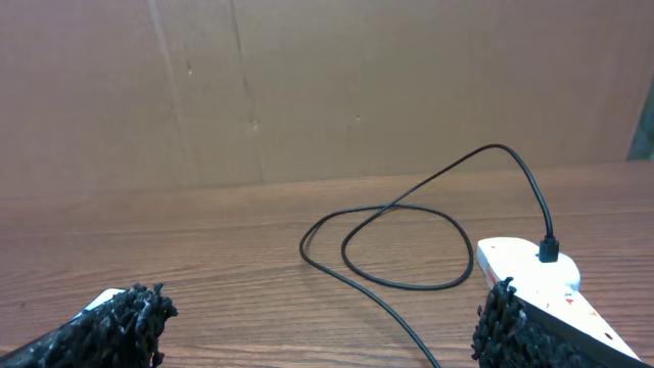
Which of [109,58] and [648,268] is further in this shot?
[109,58]

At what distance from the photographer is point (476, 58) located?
523mm

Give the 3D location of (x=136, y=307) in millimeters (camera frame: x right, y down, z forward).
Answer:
(-46, 31, 81)

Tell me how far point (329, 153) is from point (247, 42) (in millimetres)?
233

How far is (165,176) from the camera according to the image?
661mm

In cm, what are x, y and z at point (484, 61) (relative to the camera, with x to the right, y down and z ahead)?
(25.6, -19.2, 52.4)

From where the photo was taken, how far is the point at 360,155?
604mm

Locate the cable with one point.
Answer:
(399, 250)

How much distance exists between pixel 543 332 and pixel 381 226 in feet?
1.293

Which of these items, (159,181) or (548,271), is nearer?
(548,271)

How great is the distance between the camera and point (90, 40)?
568mm

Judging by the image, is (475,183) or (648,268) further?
(475,183)

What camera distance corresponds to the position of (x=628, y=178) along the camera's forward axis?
0.501m

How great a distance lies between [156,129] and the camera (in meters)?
0.622

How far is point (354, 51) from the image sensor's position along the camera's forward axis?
536 mm

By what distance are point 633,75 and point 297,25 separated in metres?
0.532

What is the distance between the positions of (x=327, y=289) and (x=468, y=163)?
14.83 inches

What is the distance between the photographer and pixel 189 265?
16.99 inches
